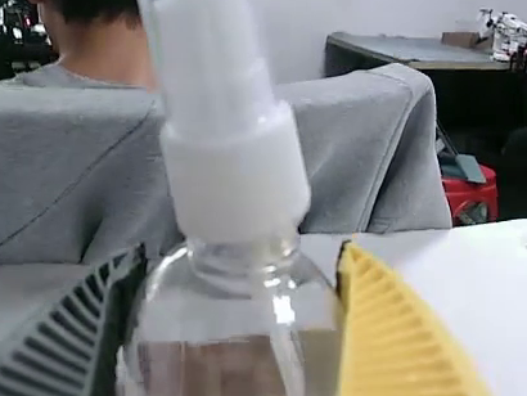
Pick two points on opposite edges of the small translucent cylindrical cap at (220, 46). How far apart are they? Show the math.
Physical span ≈ 1.7 cm
Opposite edges: (155, 62), (259, 38)
Span in pixels = √((259 - 155)² + (62 - 38)²) = 107 px
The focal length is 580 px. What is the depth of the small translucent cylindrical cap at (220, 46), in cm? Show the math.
Distance = focal length × physical span / span in pixels = 580 × 1.7 / 107 = 9.2 cm
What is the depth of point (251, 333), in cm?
9.9
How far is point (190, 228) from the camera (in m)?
0.10
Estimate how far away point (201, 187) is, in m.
0.10
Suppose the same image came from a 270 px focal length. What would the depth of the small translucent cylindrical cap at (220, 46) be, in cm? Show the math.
Distance = focal length × physical span / span in pixels = 270 × 1.7 / 107 = 4.3 cm
